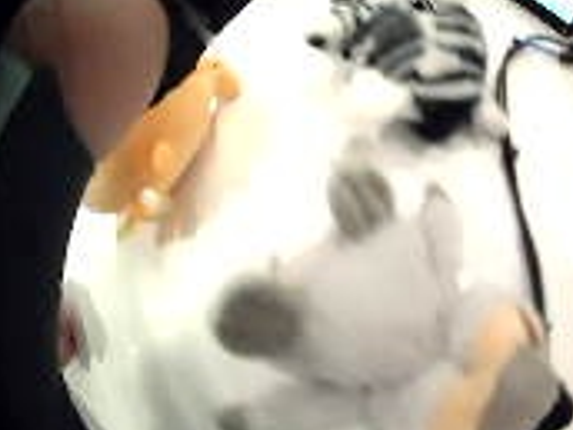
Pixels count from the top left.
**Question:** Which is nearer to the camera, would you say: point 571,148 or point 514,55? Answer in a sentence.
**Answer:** Measured from the camera, the closer of point 571,148 and point 514,55 is point 571,148.

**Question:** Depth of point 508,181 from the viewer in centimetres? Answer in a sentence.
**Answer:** The depth of point 508,181 is 13.5 cm.

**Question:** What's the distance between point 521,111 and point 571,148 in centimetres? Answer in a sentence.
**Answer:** The Euclidean distance from point 521,111 to point 571,148 measures 5.4 cm.

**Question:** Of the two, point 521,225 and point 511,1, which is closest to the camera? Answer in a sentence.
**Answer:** Looking at point 521,225 and point 511,1, the camera sits closer to point 521,225.

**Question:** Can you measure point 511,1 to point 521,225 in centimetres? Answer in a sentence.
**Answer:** distance from point 511,1 to point 521,225 is roughly 33.4 cm

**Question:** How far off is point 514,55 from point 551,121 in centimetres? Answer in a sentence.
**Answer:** The vector from point 551,121 to point 514,55 has a length of 8.2 cm.

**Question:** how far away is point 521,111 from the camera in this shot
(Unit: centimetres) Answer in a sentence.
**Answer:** Point 521,111 appears at a camera distance of 14.6 cm.

